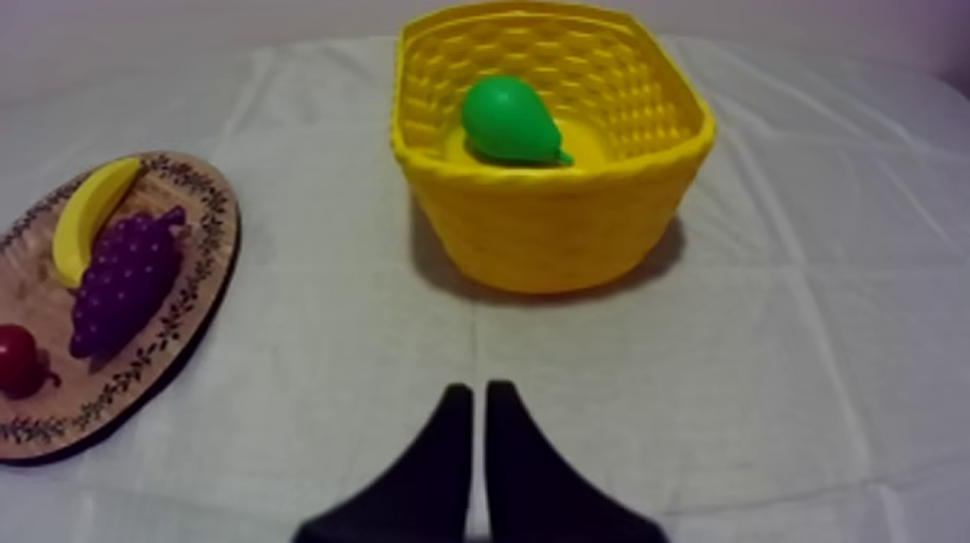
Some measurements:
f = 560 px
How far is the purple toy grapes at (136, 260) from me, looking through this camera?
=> About 0.307 m
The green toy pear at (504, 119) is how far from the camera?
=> About 0.400 m
